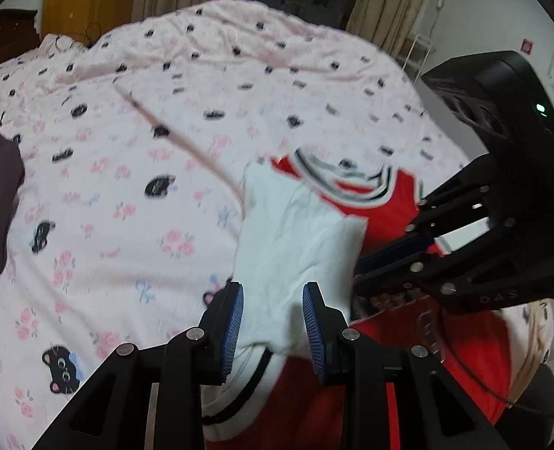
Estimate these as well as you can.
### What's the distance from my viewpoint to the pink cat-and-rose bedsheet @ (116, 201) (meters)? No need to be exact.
It's 0.17 meters away.

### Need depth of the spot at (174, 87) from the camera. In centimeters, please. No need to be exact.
Looks like 36 centimeters.

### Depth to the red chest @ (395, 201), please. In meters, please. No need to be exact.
It's about 0.25 meters away.

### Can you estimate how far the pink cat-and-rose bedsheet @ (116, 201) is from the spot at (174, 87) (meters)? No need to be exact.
It comes to 0.31 meters.

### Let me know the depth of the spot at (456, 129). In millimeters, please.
Roughly 1248 millimeters.

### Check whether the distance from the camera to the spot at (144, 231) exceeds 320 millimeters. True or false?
False

